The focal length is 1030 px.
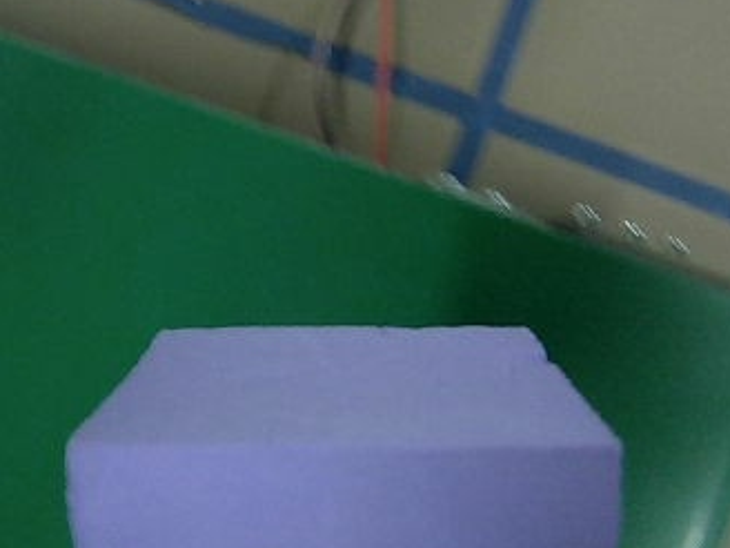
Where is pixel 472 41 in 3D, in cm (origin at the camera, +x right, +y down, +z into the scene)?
(3.7, -8.1, 36.1)

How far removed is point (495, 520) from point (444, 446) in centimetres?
1.0

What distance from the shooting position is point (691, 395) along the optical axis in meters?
0.309

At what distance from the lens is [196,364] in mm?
142

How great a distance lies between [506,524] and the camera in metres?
0.119

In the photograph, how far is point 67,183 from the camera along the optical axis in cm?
26.7

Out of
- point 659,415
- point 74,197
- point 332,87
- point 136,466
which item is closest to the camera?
point 136,466

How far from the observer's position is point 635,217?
0.378 m

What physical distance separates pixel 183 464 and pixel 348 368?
0.033m

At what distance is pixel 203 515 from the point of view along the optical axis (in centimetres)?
11.7

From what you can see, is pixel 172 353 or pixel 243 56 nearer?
pixel 172 353

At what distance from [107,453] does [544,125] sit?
27.9 cm

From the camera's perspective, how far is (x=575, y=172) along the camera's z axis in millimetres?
372

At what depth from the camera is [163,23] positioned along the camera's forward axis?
1.111ft

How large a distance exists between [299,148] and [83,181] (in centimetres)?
5.8

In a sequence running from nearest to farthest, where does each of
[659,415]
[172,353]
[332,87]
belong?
1. [172,353]
2. [659,415]
3. [332,87]

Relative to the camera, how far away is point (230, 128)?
0.272 metres

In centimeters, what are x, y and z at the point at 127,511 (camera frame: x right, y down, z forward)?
(-2.7, 2.7, 11.7)

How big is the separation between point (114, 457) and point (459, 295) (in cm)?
18.3

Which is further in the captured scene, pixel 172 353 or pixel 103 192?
pixel 103 192

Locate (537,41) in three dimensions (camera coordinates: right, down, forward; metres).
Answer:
(0.060, -0.081, 0.366)

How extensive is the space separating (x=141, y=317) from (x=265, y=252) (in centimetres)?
3.8

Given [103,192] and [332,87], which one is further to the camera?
[332,87]
